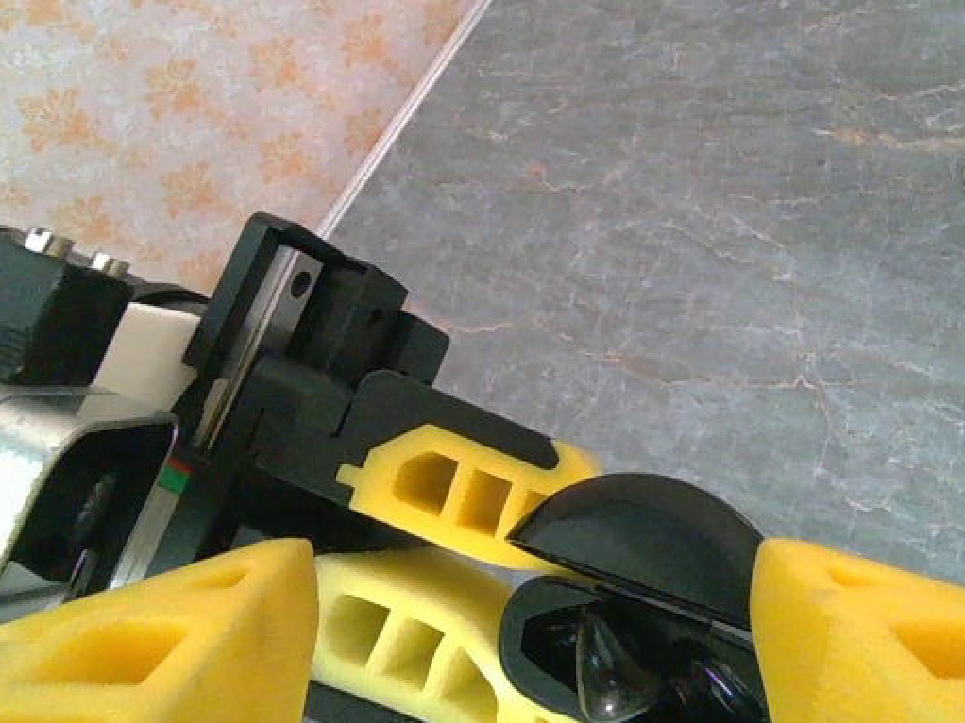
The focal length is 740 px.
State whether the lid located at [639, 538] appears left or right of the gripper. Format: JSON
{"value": "right"}
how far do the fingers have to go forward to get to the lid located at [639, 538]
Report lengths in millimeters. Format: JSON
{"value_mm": 12}
